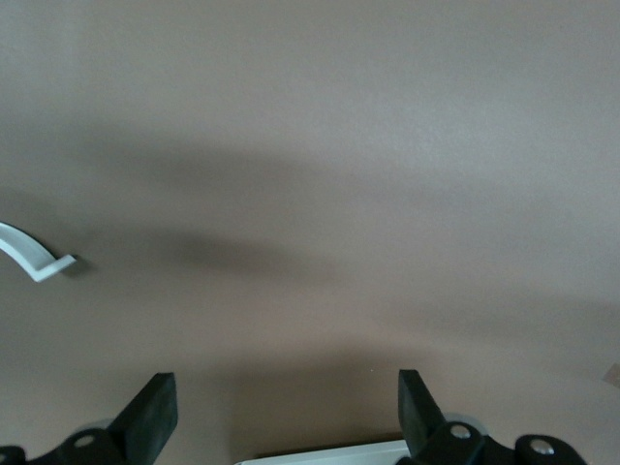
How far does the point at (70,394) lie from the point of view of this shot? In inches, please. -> around 14.7 in
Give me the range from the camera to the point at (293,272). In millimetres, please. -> around 353 mm
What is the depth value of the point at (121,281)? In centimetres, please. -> around 34.7 cm
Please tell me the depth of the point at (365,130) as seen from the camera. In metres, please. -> around 0.324 m
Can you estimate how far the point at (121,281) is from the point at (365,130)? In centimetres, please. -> around 26.1 cm
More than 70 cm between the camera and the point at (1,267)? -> no
